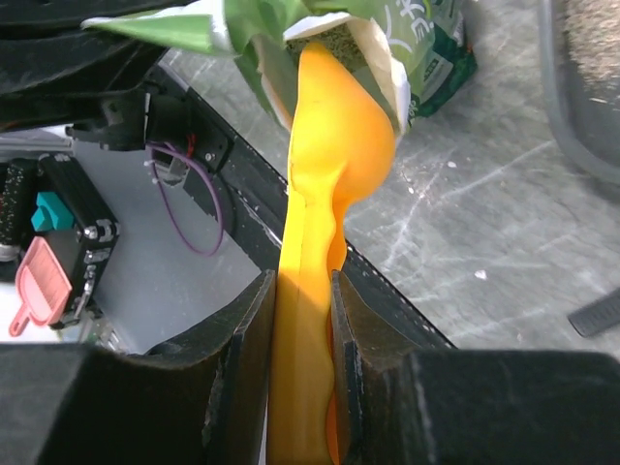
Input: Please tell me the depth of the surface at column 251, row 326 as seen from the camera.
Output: ~9.1 cm.
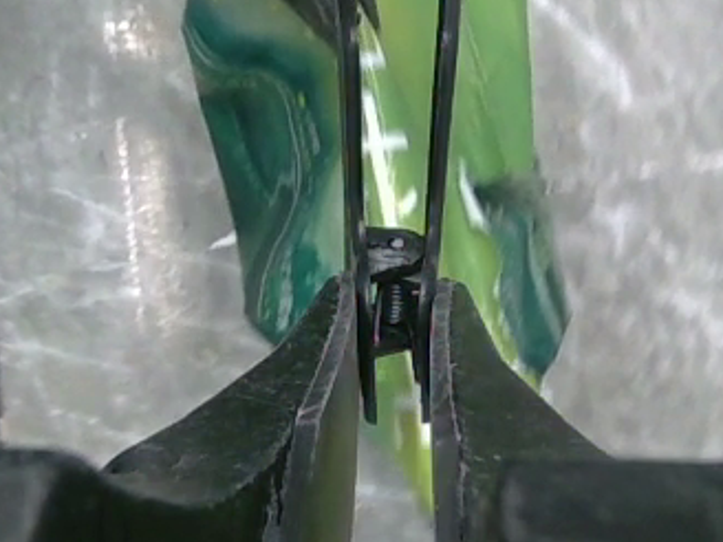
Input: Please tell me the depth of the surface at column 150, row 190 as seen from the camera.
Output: ~41.2 cm.
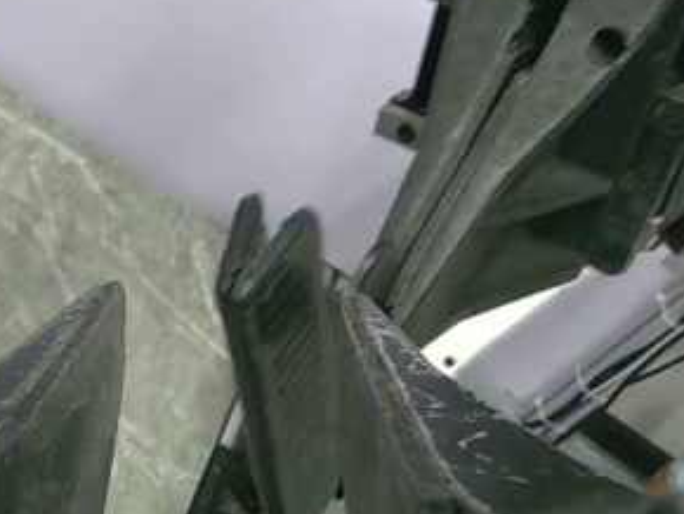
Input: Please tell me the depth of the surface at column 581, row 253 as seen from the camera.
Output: ~23.7 cm.
